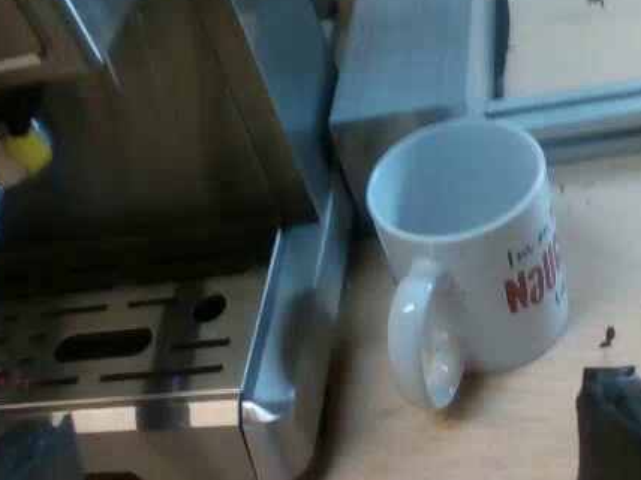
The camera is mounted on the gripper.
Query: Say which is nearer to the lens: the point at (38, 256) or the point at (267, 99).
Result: point at (267, 99)
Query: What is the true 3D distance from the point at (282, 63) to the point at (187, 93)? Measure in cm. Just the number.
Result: 5.4
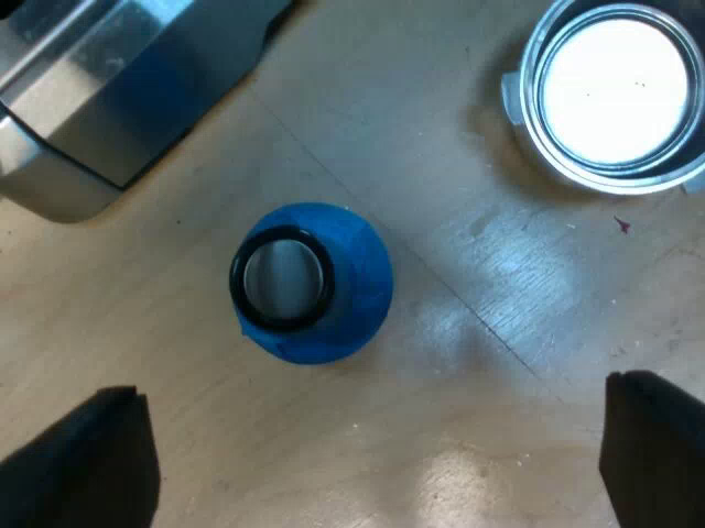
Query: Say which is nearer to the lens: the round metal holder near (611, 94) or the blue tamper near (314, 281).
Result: blue tamper
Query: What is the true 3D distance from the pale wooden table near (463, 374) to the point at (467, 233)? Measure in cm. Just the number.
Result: 4.6
